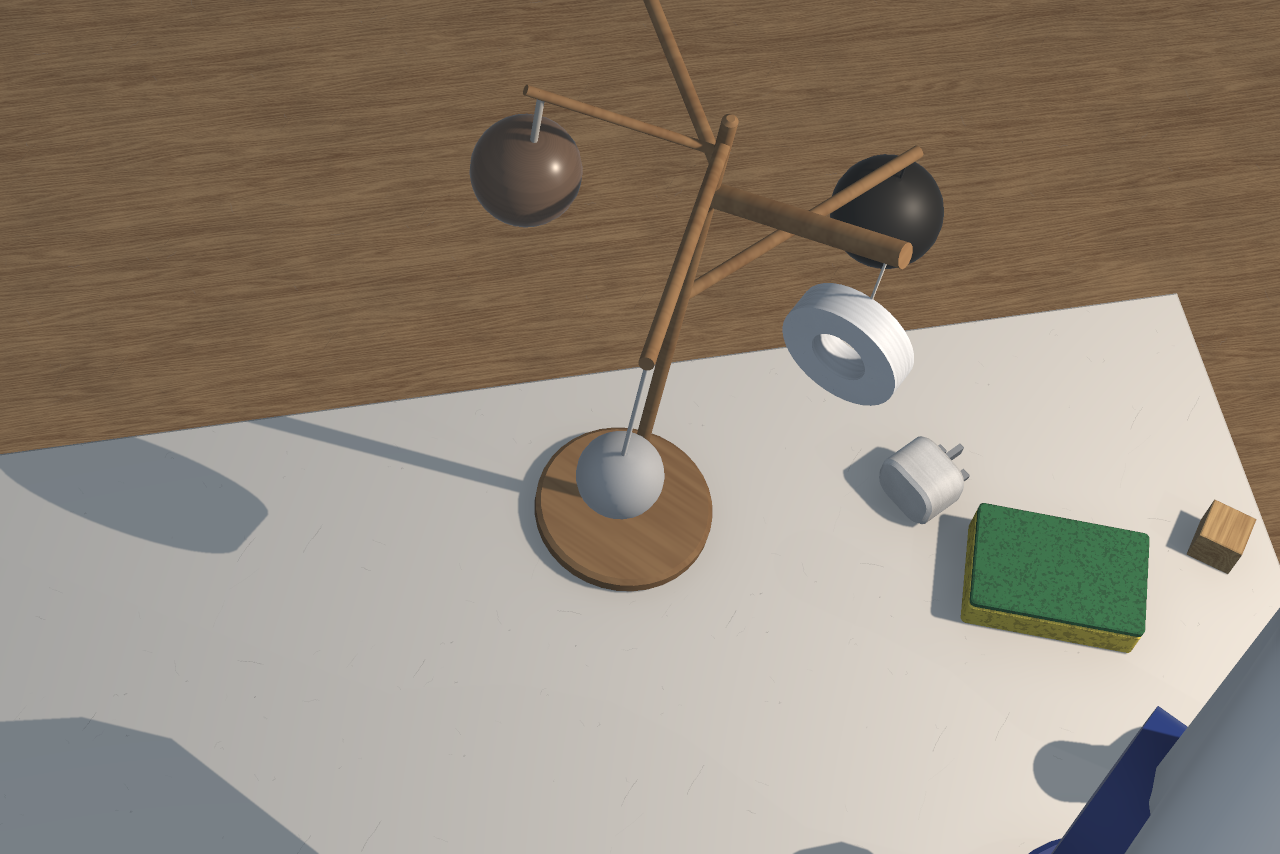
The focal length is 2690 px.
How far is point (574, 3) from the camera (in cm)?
300.0
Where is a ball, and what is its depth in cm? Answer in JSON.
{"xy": [525, 171], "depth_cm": 132.4}
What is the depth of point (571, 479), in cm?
167.3
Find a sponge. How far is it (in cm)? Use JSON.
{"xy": [1055, 578], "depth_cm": 166.6}
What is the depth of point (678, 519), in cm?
167.0
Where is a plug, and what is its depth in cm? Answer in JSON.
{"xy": [923, 479], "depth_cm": 167.9}
